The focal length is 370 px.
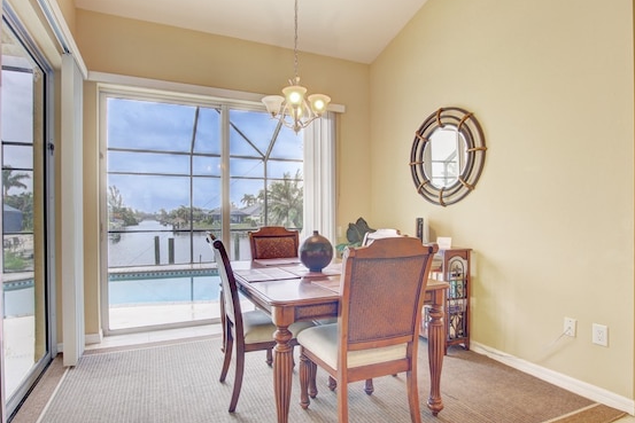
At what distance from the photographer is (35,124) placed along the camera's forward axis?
252 centimetres

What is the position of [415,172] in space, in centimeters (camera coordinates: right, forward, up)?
(96, 370, 38)

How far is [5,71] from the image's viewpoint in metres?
2.07

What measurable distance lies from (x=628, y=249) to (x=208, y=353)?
2.91 meters

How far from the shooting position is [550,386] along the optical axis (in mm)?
2445

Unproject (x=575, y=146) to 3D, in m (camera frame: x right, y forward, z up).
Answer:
(1.63, 2.41, 0.41)

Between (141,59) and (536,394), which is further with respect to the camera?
(141,59)

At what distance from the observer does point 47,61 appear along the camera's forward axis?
2.66 metres

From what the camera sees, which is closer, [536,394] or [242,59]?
[536,394]

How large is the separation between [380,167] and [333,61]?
1325 mm

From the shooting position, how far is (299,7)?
3.52m

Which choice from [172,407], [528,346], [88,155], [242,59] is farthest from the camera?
[242,59]

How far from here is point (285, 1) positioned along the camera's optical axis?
3.42 meters

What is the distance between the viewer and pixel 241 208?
3.90 meters

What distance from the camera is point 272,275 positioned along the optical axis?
232cm

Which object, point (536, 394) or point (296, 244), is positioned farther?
point (296, 244)

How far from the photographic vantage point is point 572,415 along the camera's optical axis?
6.87 feet

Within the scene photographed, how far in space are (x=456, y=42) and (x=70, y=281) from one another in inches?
145

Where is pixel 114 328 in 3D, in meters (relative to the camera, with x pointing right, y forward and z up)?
(-1.92, 3.39, -1.11)

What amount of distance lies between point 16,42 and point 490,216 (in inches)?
137

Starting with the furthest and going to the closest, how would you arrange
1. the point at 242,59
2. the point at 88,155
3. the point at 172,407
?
1. the point at 242,59
2. the point at 88,155
3. the point at 172,407

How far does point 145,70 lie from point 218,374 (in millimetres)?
2716

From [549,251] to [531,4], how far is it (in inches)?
68.5
